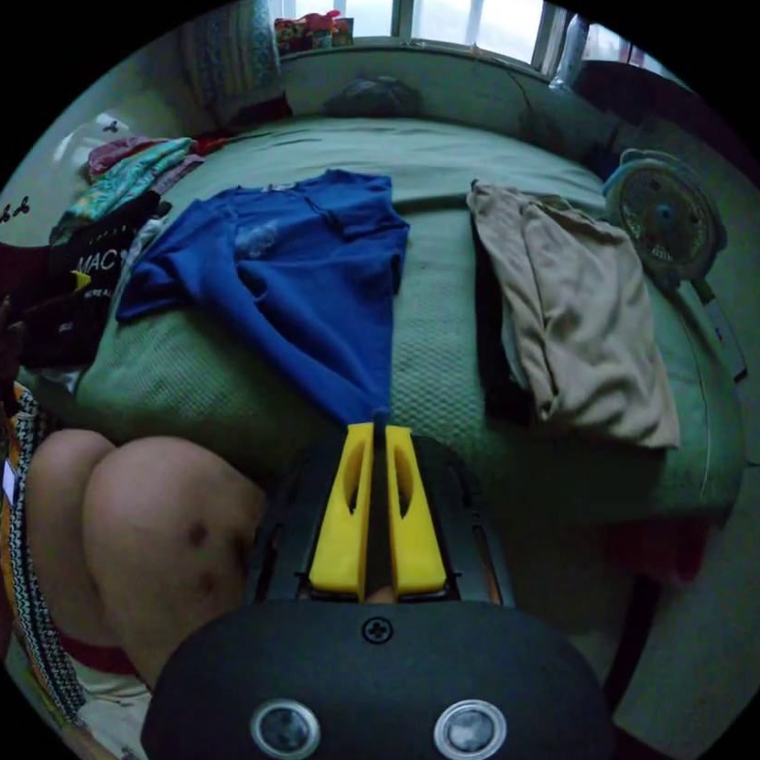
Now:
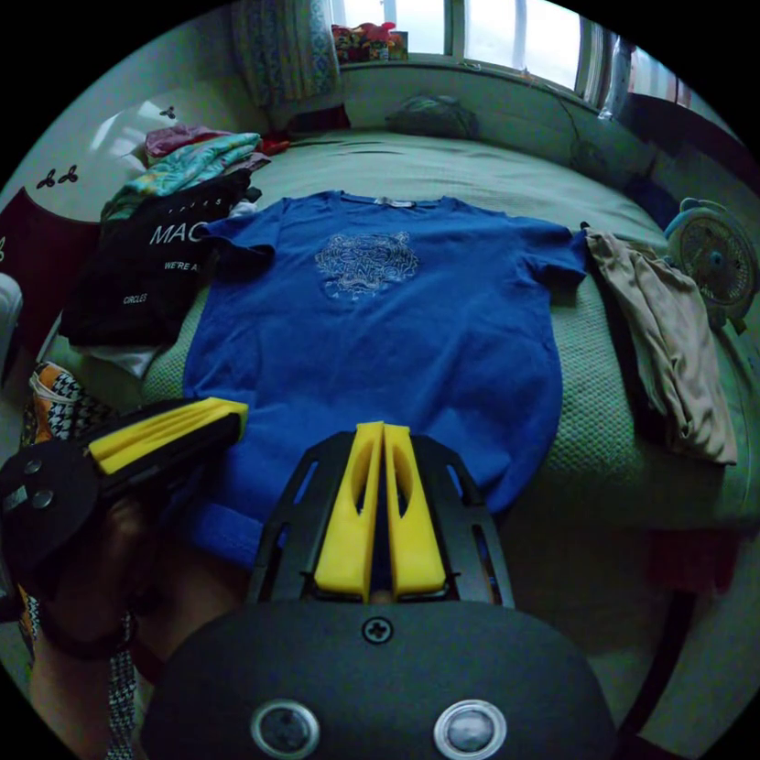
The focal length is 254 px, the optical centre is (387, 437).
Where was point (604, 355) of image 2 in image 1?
[458, 323]
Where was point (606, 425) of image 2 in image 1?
[439, 405]
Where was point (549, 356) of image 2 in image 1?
[372, 334]
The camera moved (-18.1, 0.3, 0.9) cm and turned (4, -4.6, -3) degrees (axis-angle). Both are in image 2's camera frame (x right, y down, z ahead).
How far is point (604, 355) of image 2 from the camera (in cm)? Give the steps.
Match in image 1: (458, 323)
Lens distortion: too large to triangulate
Estimated depth ≈ 25.6 cm
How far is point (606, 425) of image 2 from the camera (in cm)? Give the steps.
Match in image 1: (439, 405)
Lens distortion: too large to triangulate
Estimated depth ≈ 22.9 cm
